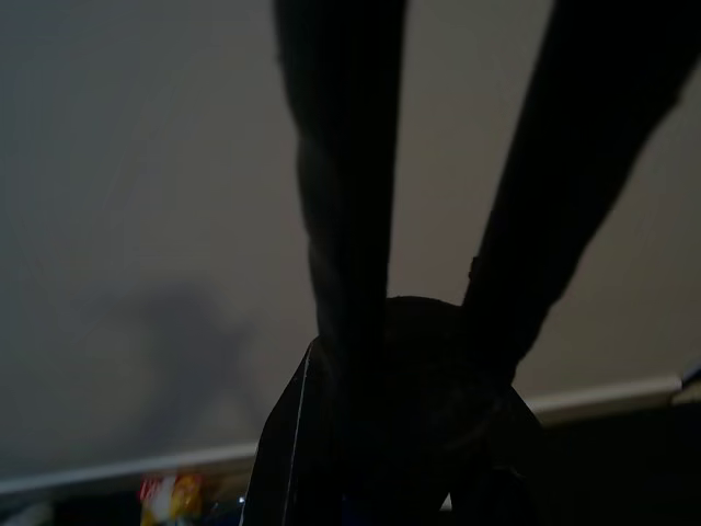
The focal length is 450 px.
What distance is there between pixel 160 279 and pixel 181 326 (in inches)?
2.23

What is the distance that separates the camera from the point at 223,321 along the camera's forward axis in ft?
1.22

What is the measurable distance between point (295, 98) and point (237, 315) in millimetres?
345

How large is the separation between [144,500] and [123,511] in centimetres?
4.6

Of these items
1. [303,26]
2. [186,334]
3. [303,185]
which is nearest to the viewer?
[303,26]

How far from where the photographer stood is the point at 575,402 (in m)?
0.60

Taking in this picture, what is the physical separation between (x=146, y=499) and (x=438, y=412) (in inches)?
24.07

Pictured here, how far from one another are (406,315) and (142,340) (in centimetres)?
36.5

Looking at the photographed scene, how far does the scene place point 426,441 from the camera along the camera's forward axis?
0.06m

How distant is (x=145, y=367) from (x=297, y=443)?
0.39 m

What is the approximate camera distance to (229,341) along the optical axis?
39.2 centimetres

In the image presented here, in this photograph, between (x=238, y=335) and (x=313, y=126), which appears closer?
(x=313, y=126)

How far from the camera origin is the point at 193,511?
53.8cm

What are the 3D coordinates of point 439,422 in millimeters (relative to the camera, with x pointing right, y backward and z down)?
(13, -63, 23)

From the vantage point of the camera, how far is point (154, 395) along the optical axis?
440 mm

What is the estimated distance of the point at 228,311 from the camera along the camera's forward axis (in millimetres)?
365

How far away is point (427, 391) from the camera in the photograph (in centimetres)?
6.4

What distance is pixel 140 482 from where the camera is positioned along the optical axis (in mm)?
552

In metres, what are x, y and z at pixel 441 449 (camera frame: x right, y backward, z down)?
(0.013, -0.062, 0.027)

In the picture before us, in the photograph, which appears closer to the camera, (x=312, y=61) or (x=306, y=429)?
(x=312, y=61)

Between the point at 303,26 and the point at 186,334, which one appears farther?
the point at 186,334

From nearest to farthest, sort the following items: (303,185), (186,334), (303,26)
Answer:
(303,26)
(303,185)
(186,334)

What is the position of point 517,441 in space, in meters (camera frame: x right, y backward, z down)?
(0.026, -0.069, 0.029)
